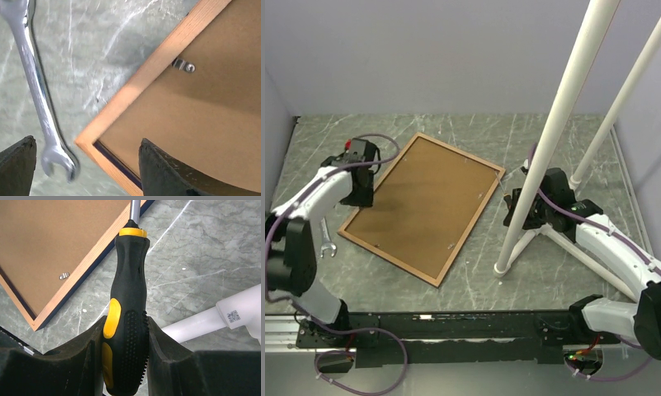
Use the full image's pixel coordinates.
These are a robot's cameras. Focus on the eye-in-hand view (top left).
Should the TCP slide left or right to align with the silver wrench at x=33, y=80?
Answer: left
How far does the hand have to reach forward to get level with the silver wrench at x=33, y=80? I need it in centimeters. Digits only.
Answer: 9.7
